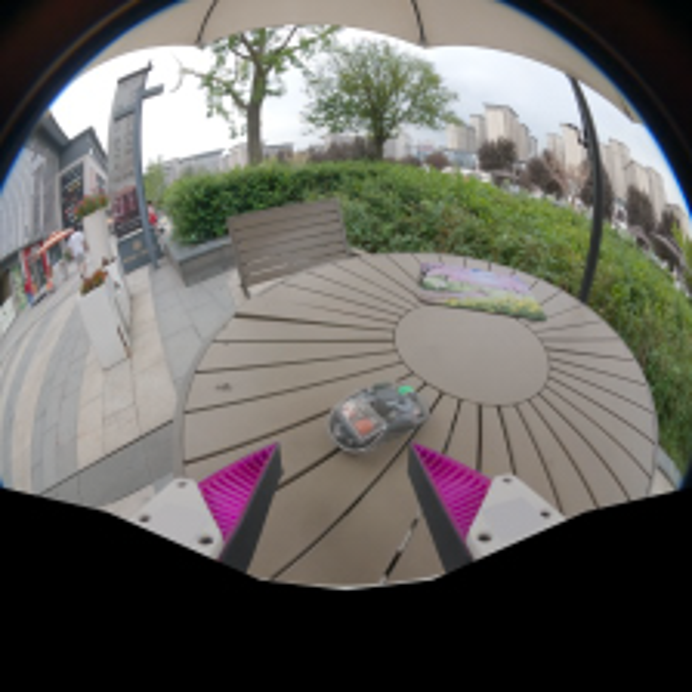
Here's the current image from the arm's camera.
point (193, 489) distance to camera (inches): 3.4
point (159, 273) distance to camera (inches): 131.7
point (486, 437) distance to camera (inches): 9.4
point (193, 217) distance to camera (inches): 103.8
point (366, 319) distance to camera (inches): 17.0
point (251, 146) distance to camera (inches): 148.2
